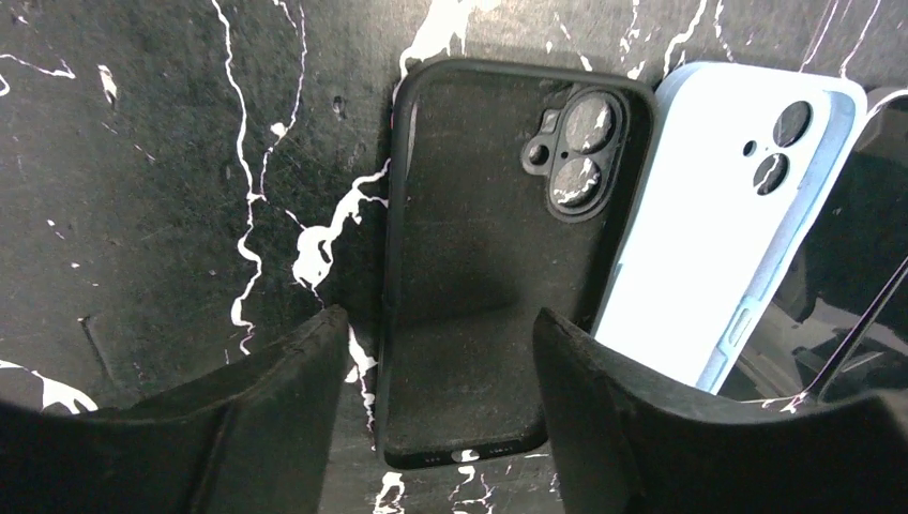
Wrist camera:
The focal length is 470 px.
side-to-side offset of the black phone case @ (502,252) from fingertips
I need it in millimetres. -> 21 mm to the right
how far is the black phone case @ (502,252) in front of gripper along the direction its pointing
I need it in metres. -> 0.016 m
